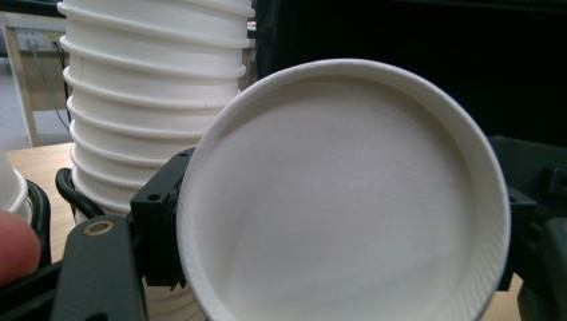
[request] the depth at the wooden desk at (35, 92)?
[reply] About 127 cm from the camera.
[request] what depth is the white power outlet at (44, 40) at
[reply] 121 cm.
